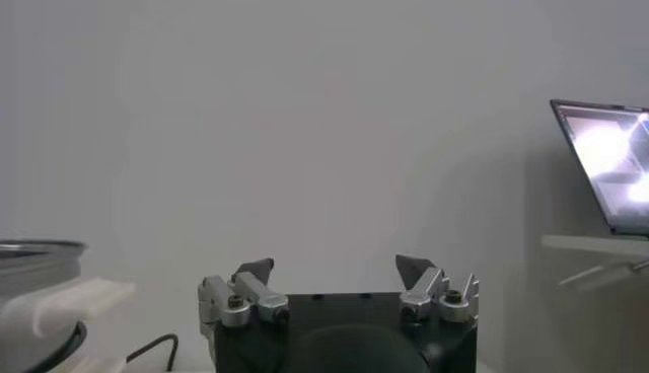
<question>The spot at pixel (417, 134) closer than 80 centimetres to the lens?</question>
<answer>yes</answer>
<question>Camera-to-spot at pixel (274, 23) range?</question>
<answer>around 53.6 centimetres</answer>
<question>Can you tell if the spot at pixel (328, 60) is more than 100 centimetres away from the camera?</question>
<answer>no</answer>
